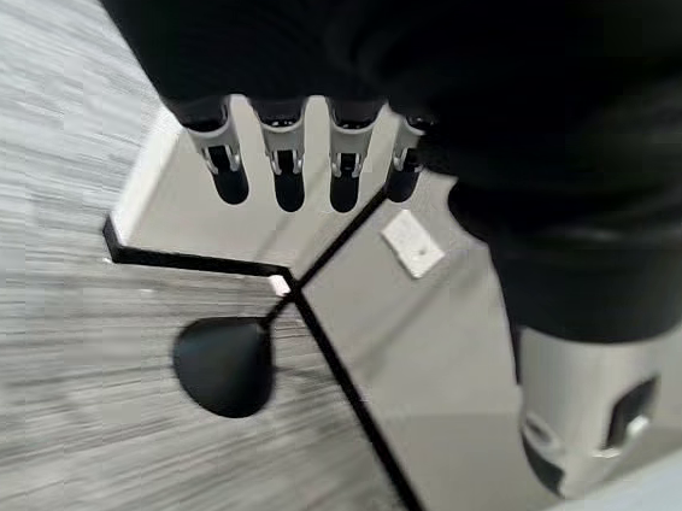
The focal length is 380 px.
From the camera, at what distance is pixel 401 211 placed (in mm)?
1065

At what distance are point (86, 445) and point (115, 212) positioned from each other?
54.2 centimetres

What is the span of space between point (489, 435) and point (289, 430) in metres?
0.438

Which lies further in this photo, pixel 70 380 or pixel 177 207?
pixel 177 207

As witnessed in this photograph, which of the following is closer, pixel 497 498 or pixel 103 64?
pixel 497 498

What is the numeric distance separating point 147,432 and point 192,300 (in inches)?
12.56

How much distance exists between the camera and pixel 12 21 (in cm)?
126.6

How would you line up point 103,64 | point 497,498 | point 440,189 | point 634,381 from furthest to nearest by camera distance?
1. point 103,64
2. point 440,189
3. point 497,498
4. point 634,381

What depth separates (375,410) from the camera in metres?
0.988

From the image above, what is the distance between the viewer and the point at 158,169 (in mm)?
747

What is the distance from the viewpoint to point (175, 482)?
567 millimetres

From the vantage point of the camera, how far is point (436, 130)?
0.062 metres

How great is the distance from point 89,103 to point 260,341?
91.9 centimetres

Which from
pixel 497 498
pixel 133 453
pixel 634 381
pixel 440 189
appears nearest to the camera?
pixel 634 381

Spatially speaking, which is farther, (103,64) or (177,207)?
(103,64)

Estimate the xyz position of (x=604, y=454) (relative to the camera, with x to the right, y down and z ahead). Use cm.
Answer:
(5.4, 4.1, 7.4)

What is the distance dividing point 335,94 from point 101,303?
0.803 m

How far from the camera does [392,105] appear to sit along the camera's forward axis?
67 mm

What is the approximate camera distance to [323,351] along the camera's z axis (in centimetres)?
99.4

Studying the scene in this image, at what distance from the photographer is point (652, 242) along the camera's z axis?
0.051 meters

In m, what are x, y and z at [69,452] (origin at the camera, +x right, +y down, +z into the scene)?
(-0.390, 0.283, 0.517)

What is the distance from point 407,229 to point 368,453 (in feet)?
1.907

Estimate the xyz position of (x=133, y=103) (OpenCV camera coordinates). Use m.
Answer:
(-0.708, -0.515, 1.342)
